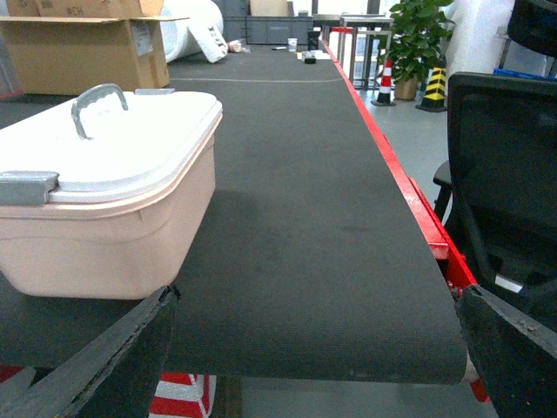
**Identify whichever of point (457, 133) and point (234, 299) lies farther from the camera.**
point (457, 133)

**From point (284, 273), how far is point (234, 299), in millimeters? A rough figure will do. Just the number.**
70

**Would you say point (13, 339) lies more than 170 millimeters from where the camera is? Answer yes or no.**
Yes

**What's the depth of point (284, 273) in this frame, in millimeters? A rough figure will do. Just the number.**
432

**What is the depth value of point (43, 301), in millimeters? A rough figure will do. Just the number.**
392

